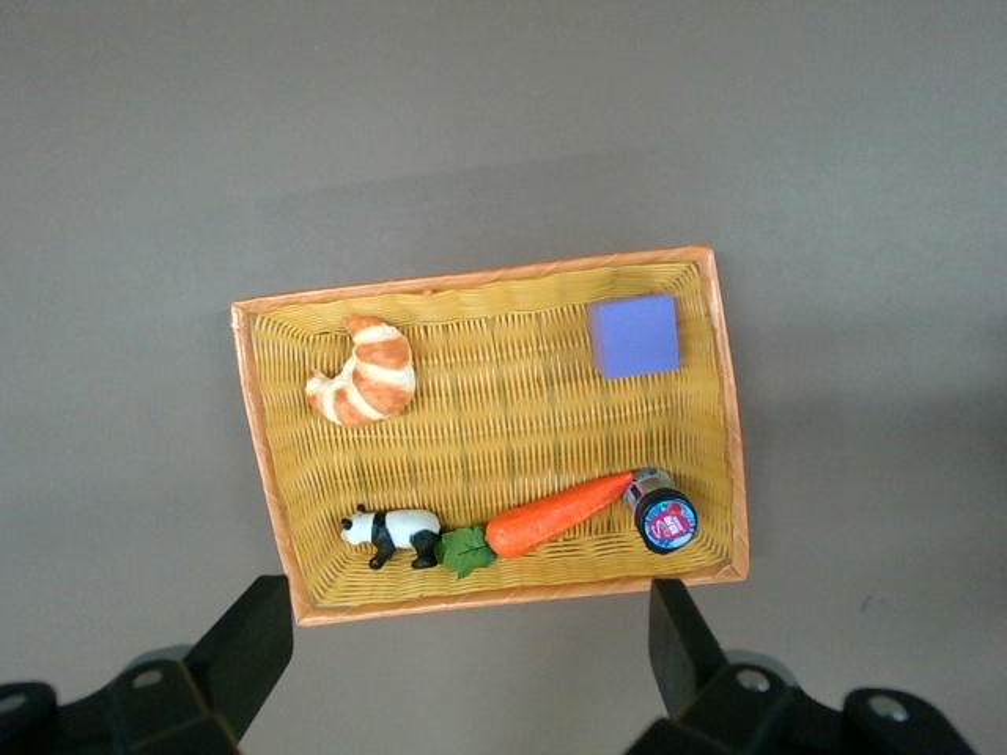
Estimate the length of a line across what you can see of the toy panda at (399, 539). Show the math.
Real size ≈ 8.6 cm
Edge pixels: (342, 535), (436, 542)
Size in the image = √((436 - 342)² + (542 - 535)²) = 94 px
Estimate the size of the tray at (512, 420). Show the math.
Real size ≈ 39.7 cm
Edge pixels: (258, 466), (736, 409)
Size in the image = √((736 - 258)² + (466 - 409)²) = 481 px
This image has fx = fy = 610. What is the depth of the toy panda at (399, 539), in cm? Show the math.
Distance from the camera = focal length · real size / size in the image = 610 · 8.6 / 94 = 55.8 cm
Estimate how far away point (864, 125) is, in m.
0.532
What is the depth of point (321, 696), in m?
0.605
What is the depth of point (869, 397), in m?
0.562
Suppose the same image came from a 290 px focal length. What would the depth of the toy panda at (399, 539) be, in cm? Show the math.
Distance from the camera = focal length · real size / size in the image = 290 · 8.6 / 94 = 26.5 cm
